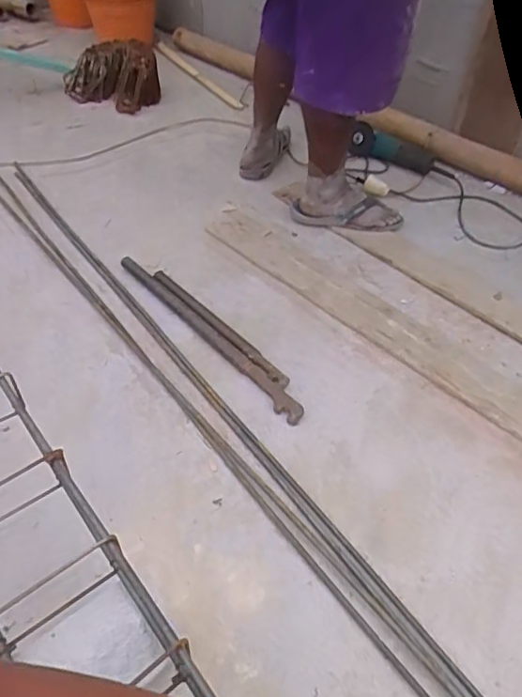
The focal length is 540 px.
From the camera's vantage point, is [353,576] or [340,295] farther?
[340,295]

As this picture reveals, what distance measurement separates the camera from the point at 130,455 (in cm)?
91.0

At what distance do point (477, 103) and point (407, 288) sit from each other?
2.833 ft

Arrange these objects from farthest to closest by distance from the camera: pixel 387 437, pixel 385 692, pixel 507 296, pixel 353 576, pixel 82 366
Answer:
1. pixel 507 296
2. pixel 82 366
3. pixel 387 437
4. pixel 353 576
5. pixel 385 692

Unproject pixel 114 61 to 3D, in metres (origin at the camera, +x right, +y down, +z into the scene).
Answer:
(-0.525, -1.025, 1.937)

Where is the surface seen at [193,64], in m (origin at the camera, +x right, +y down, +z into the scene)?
(-0.293, -1.241, 2.370)

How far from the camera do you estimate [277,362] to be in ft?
3.439

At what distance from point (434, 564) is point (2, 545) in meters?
0.582

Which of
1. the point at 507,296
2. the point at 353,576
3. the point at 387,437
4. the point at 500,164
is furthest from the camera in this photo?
the point at 500,164

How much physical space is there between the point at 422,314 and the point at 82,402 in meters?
0.728

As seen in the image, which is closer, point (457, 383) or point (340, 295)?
point (457, 383)

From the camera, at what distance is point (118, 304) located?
1173 mm

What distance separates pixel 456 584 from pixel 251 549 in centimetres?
29.8

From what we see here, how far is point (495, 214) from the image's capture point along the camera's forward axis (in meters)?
1.573

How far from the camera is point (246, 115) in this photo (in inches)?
73.63

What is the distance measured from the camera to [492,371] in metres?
1.043

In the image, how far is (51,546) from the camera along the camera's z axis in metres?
0.618

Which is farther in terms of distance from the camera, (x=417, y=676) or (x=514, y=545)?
(x=514, y=545)

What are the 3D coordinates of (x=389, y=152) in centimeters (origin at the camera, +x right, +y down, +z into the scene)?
(39.3, -60.0, 166.0)

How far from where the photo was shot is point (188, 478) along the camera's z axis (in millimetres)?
868

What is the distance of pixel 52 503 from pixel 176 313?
59.7cm

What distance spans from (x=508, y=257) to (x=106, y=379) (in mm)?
1014

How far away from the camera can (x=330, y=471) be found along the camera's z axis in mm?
887
